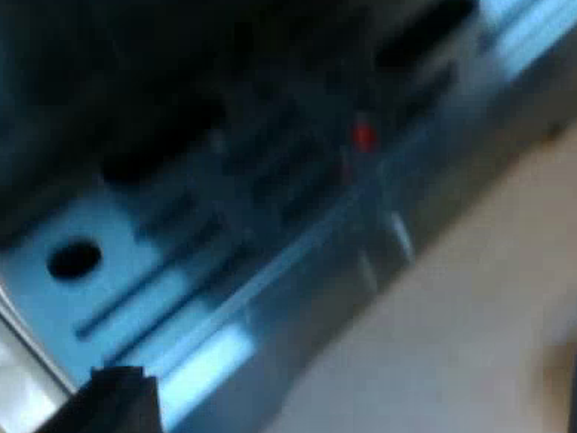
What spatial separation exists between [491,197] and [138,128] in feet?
0.511

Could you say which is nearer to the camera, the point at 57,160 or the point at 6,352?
the point at 6,352

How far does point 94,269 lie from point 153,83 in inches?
3.36

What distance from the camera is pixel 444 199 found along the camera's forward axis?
0.351 metres

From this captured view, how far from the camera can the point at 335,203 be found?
0.332 m

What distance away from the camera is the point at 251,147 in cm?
34.8

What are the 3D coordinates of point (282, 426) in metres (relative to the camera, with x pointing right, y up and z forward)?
(-0.002, -0.082, 0.350)

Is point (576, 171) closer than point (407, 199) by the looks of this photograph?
No

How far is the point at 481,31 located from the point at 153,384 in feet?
0.946

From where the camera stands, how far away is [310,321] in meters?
0.326

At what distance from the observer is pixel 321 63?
1.203ft

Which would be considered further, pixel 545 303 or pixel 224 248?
pixel 545 303

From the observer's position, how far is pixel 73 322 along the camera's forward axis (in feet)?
1.031

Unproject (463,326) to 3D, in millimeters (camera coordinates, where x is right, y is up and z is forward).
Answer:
(72, -45, 365)

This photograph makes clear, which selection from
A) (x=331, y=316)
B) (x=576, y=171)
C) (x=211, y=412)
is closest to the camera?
(x=211, y=412)

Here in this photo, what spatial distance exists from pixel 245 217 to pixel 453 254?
0.102m

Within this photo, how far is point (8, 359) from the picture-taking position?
311mm

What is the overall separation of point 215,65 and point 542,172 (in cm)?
15.3

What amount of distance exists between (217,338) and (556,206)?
170mm

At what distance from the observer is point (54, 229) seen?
335 millimetres

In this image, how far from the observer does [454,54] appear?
36.3cm

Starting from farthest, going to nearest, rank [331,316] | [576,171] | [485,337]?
[576,171], [485,337], [331,316]

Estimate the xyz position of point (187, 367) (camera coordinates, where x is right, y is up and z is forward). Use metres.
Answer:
(-0.034, -0.051, 0.305)
